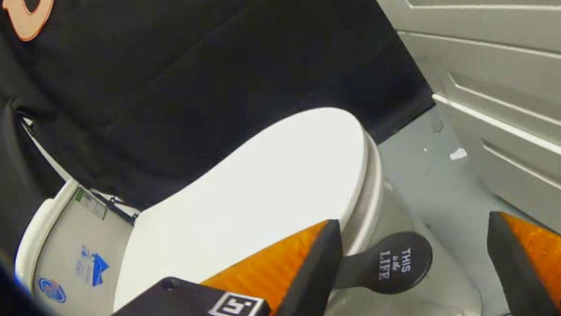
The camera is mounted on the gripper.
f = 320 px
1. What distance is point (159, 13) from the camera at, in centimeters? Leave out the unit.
87.7
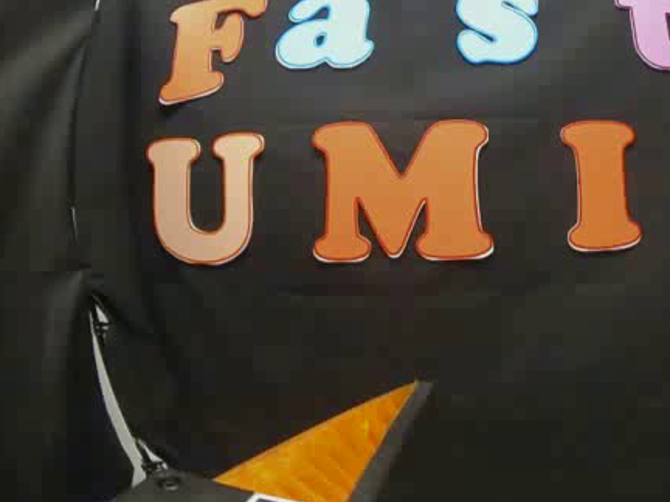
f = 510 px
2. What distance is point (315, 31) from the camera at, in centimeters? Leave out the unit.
118.8
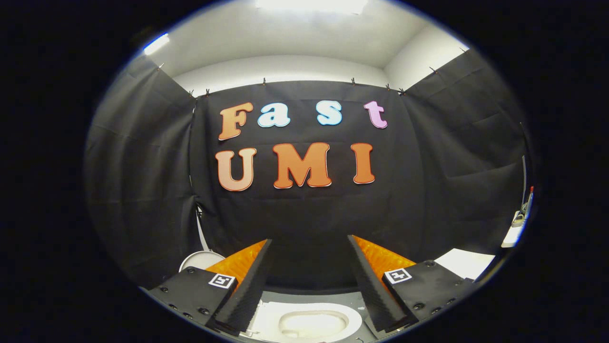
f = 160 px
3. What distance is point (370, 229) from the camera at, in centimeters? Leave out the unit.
104.5
